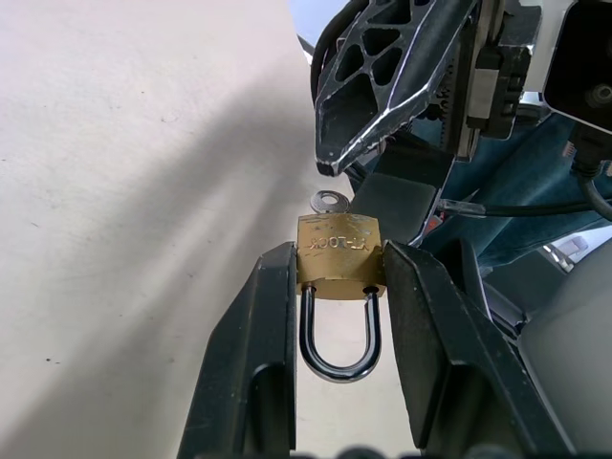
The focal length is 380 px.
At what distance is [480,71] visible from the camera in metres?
0.116

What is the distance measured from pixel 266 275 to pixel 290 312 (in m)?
0.012

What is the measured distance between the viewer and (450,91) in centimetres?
12.9

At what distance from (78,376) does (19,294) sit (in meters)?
0.032

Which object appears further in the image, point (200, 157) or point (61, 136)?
point (200, 157)

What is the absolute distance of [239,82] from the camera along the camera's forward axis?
0.912 ft

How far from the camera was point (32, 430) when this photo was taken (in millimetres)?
101

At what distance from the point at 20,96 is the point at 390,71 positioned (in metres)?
0.157

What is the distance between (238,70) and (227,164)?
0.108 meters

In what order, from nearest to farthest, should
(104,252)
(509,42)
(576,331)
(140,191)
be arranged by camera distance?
(509,42)
(104,252)
(140,191)
(576,331)

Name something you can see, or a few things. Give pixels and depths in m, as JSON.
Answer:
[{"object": "brass padlock", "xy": [339, 257], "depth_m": 0.094}]

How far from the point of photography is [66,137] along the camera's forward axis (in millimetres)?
161

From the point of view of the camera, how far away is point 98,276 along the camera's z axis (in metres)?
0.136

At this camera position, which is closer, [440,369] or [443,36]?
[440,369]

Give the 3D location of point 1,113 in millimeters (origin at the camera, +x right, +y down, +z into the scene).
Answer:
(-121, -47, 148)

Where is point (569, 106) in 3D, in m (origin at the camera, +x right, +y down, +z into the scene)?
(0.088, -0.042, 0.125)

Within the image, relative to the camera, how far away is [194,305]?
154 mm

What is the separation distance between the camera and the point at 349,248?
0.312 feet
